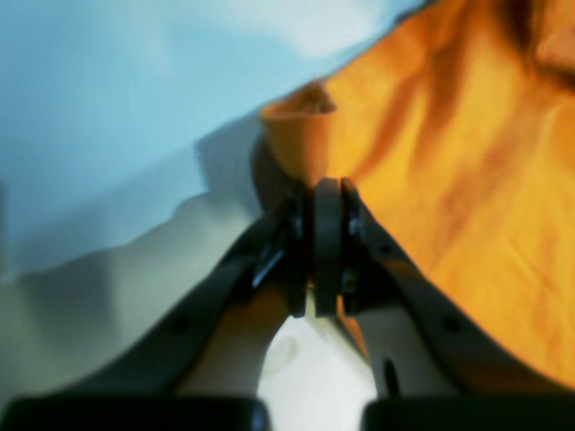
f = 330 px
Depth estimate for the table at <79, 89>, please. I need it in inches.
Estimated at 5.2 inches.

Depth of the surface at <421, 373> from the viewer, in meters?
Its depth is about 0.059 meters.

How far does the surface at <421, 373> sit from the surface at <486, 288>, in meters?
Approximately 0.152 meters.

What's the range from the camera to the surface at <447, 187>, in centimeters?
Somewhere near 17.6 centimeters.

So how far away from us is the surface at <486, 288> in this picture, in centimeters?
The camera is 18.0 centimeters from the surface at <486, 288>.

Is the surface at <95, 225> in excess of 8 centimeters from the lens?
yep

